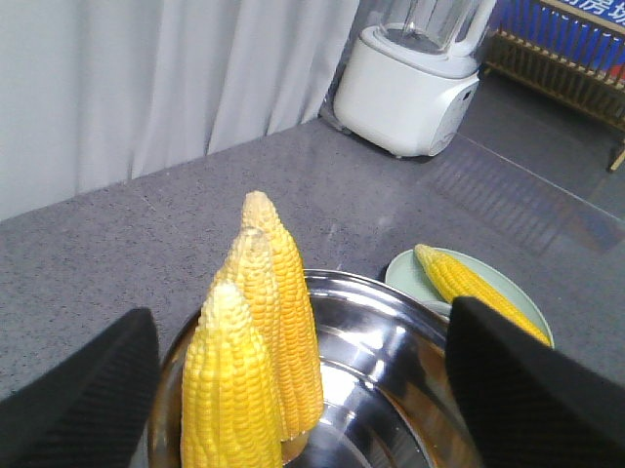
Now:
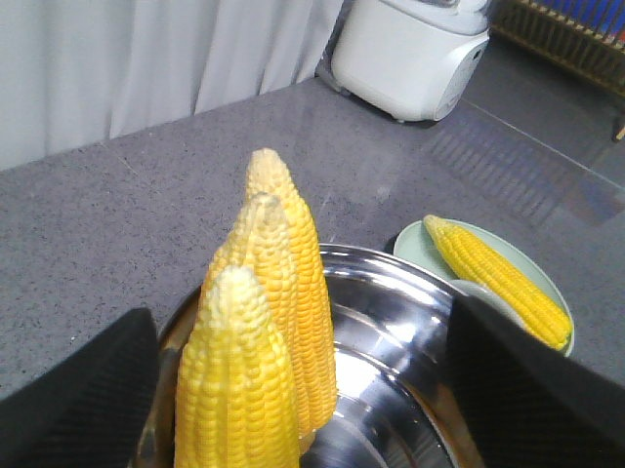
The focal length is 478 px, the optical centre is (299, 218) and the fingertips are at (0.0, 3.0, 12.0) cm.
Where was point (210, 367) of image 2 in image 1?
[206, 358]
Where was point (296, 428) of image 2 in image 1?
[274, 413]
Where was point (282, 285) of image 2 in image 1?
[266, 300]
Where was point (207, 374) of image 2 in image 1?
[204, 365]
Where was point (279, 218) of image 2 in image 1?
[263, 247]
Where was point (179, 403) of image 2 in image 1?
[184, 390]
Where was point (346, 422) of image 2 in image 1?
[332, 428]
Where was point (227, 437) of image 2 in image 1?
[219, 414]
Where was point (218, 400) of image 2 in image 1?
[212, 384]
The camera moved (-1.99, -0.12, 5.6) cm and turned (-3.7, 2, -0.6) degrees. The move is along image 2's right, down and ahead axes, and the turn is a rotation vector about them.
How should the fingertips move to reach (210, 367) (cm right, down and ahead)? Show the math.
In image 1: (206, 358)
Lens distortion: small
Corrected for the turn = (206, 358) rotated by (3.7, -2, 0.6) degrees = (189, 325)
Shift in y = 325 − 367 = -42 px
Pixels from centre = 325 − 218 = 107 px
Depth = (focal length × move down − pixels from centre × move ahead) / shift = (478 × (-0.12) − 107 × 5.6) / (-42) = (-57.36 − 599.2) / (-42) = -656.56 / (-42) = 15.6 cm
Right of the camera = (x − centre x) × depth / focal length = (210 − 299) × 15.6 / 478 = -2.9 cm
Down from the camera = (y − centre y) × depth / focal length = (367 − 218) × 15.6 / 478 = 4.9 cm
From the fingertips = (right, down, depth) − fingertips = (-2.9, 4.9, 15.6) − (0.0, 3.0, 12.0) = (-2.9, 1.9, 3.6) cm
Between the fingers? no
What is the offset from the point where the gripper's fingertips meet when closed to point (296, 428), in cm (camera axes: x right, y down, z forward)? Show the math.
In image 1: (274, 413)
Lens distortion: small
Corrected for the turn = (274, 413) rotated by (3.7, -2, 0.6) degrees = (256, 378)
Shift in y = 378 − 428 = -50 px
Pixels from centre = 378 − 218 = 160 px
Depth = (focal length × move down − pixels from centre × move ahead) / shift = (478 × (-0.12) − 160 × 5.6) / (-50) = (-57.36 − 896) / (-50) = -953.36 / (-50) = 19.1 cm
Right of the camera = (x − centre x) × depth / focal length = (296 − 299) × 19.1 / 478 = -0.1 cm
Down from the camera = (y − centre y) × depth / focal length = (428 − 218) × 19.1 / 478 = 8.4 cm
From the fingertips = (right, down, depth) − fingertips = (-0.1, 8.4, 19.1) − (0.0, 3.0, 12.0) = (-0.1, 5.4, 7.1) cm
Between the fingers? no
